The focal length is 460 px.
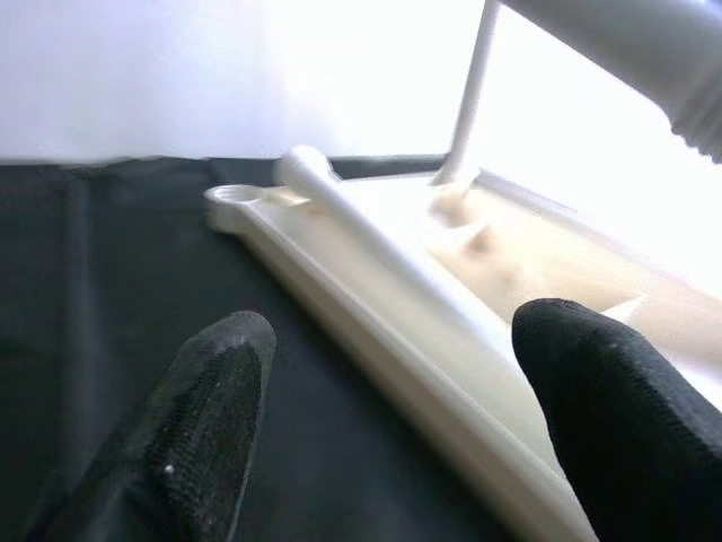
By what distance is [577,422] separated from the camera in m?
0.077

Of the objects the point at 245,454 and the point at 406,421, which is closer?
the point at 245,454

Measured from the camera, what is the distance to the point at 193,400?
0.214 feet

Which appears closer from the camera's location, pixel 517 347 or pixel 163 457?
pixel 163 457

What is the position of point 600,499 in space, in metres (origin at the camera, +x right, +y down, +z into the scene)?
(0.037, 0.036, 0.071)

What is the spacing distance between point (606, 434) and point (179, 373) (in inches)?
2.62

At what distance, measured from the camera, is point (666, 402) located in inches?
2.41

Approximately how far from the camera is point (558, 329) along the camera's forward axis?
85 millimetres

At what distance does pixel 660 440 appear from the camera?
0.060 metres

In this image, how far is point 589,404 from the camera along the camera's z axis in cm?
7.4

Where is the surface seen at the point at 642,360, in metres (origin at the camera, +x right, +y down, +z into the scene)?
(0.042, 0.013, 0.067)

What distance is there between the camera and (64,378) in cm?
27.1

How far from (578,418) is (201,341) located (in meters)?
0.066

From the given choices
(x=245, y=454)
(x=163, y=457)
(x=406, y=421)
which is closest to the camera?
(x=163, y=457)

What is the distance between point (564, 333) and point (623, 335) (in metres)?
0.011

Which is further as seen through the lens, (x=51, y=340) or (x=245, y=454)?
(x=51, y=340)

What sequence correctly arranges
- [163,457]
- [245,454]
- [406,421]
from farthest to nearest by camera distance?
1. [406,421]
2. [245,454]
3. [163,457]

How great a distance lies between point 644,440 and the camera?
63 mm

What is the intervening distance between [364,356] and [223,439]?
0.748 ft

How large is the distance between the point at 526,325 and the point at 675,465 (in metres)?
0.041

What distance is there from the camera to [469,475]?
9.29 inches

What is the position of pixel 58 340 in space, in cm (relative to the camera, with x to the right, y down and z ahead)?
(-20.1, 4.5, 29.8)
